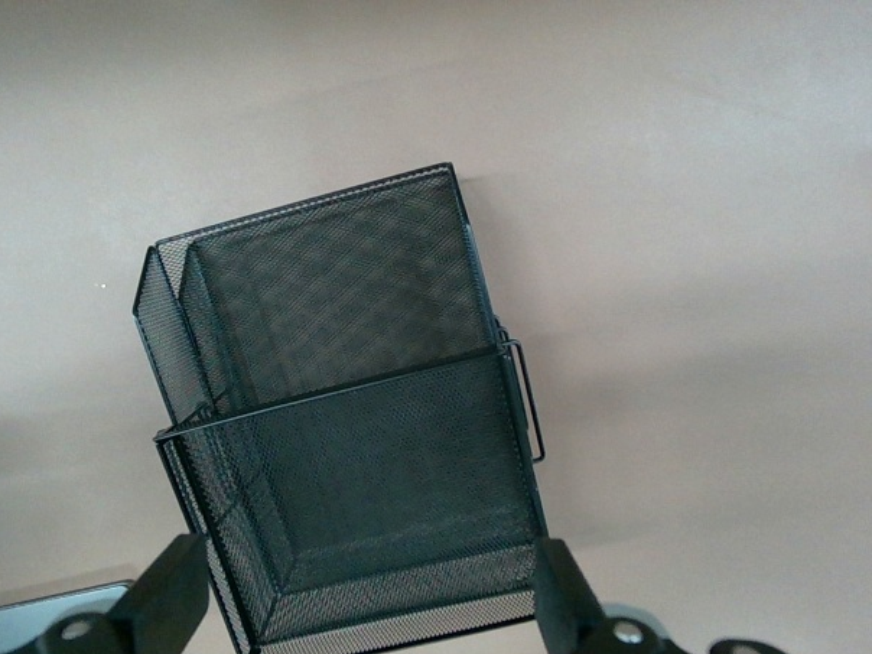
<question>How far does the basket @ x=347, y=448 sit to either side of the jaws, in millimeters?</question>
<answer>Left 49mm.</answer>
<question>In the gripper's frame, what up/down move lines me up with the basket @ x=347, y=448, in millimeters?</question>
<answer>Down 78mm.</answer>
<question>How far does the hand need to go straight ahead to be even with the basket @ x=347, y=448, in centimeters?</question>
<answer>About 36.6cm.</answer>
